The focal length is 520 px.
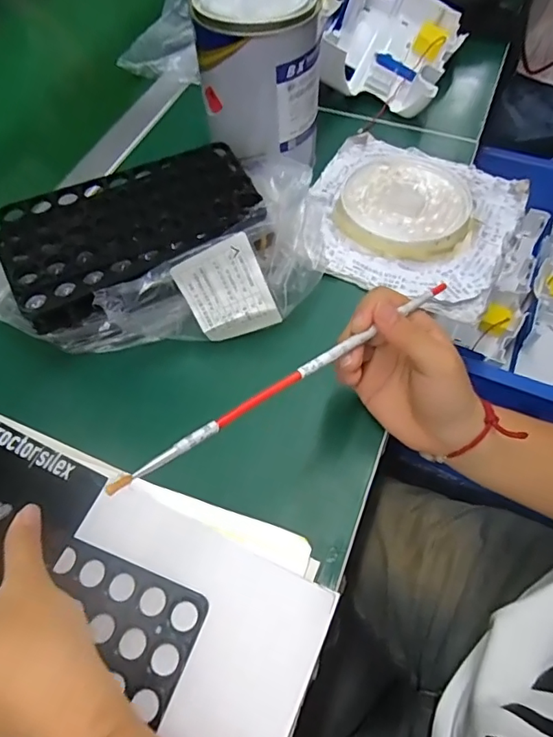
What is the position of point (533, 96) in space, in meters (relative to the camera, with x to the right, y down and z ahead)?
(0.432, -0.457, 0.867)

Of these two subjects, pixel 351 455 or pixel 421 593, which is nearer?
pixel 351 455

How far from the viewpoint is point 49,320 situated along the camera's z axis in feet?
1.232

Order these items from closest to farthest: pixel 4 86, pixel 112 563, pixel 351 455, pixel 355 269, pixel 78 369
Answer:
pixel 112 563 < pixel 351 455 < pixel 78 369 < pixel 355 269 < pixel 4 86

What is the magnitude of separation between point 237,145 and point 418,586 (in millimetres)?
447

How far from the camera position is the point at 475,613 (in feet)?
1.509

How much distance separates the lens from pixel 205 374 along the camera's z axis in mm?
411

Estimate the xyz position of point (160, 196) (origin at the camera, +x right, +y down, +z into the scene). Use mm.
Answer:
(-92, -137, 410)

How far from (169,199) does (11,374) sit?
186mm

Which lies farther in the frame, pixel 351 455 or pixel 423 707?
pixel 423 707

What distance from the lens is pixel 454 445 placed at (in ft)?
1.125

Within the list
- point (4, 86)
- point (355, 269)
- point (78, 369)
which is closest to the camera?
point (78, 369)

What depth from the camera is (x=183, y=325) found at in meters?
0.409

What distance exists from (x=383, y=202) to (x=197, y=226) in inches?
7.44

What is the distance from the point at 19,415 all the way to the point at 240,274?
0.197 m

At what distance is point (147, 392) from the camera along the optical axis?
0.404 metres

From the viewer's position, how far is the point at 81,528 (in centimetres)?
33.3

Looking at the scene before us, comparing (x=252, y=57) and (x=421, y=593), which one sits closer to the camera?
(x=252, y=57)

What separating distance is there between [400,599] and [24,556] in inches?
14.26

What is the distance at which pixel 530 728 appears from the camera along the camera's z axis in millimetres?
266

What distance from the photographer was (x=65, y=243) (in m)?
0.389

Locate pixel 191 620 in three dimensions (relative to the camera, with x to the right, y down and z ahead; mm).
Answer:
(-50, 147, 302)

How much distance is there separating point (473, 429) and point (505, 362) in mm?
373
